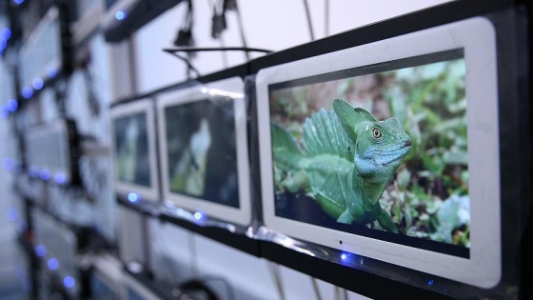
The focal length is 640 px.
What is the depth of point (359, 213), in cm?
54.4
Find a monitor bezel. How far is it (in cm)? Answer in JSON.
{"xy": [477, 145], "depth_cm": 44.8}
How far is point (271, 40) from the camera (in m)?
0.78
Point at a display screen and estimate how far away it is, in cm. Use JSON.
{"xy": [377, 151], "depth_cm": 51.7}
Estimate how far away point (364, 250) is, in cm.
54.0
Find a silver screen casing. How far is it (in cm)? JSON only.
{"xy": [241, 150], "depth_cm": 68.5}
